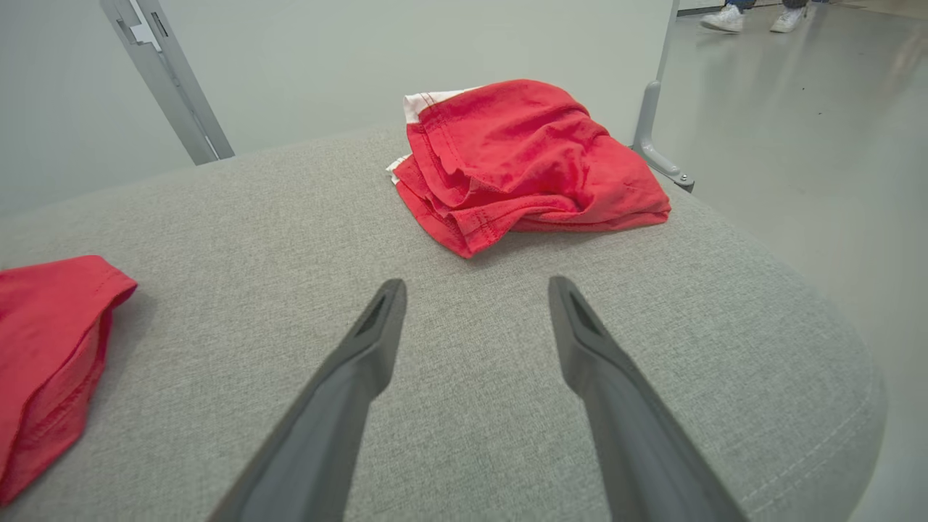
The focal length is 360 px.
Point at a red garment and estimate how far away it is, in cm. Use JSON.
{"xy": [517, 165], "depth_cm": 23.6}
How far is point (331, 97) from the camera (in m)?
0.672
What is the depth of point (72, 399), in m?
0.160
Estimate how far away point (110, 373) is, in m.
0.183
